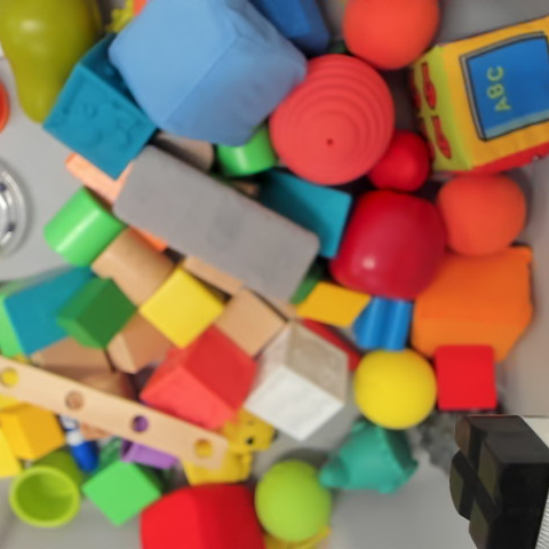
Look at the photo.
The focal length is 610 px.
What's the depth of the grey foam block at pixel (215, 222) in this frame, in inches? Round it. 15
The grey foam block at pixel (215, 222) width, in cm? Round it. 5
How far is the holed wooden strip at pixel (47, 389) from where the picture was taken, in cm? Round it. 43
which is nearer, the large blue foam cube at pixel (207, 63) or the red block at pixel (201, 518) large blue foam cube
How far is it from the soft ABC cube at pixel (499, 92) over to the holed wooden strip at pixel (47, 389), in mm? 347
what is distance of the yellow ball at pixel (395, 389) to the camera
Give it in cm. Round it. 43
